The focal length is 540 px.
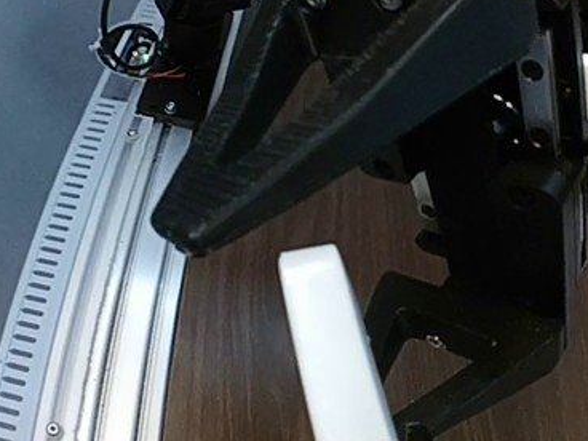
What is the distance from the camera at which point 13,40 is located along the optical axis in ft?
1.724

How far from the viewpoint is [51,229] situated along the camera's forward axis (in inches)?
16.52

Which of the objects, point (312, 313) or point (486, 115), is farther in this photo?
point (486, 115)

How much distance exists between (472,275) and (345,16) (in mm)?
94

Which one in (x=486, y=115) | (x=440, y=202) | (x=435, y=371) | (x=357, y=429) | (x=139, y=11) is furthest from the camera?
(x=139, y=11)

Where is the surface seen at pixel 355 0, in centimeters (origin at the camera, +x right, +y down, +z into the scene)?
(1.2, -4.5, 10.5)

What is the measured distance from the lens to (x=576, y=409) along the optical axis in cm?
42.0

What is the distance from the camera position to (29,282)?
39.0cm

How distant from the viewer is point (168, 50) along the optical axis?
53.1cm

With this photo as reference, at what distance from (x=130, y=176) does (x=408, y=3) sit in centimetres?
40.8

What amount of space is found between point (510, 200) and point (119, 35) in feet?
1.787

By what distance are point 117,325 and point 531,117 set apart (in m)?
0.347

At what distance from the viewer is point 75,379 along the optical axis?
35.9cm

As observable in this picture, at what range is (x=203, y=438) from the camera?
1.175 feet

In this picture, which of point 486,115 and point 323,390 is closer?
point 323,390

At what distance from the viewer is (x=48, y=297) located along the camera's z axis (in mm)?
387

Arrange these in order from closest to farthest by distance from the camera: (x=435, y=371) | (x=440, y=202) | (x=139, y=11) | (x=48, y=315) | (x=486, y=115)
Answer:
(x=486, y=115), (x=440, y=202), (x=48, y=315), (x=435, y=371), (x=139, y=11)

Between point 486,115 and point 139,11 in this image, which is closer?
point 486,115

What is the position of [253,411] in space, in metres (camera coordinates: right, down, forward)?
(-0.032, 0.138, 0.378)

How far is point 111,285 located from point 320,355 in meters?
0.365

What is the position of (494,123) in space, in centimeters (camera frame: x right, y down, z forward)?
(5.0, -2.4, 12.8)

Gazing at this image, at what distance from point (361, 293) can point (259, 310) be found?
89 mm

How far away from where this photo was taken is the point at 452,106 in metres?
0.134
